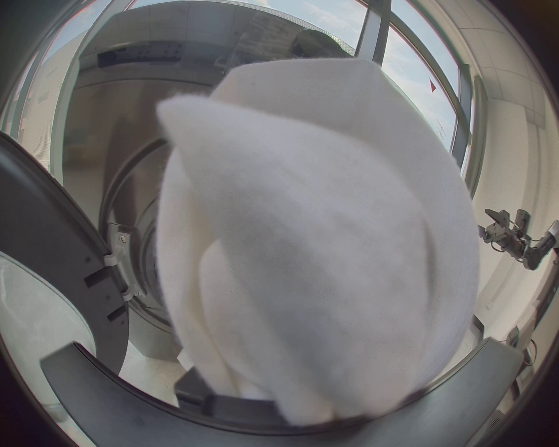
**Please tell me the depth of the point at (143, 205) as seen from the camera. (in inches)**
5.8

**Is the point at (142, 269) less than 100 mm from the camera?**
no

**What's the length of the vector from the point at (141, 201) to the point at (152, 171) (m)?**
0.042

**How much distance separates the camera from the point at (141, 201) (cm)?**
14.5

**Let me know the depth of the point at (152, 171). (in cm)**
13.6

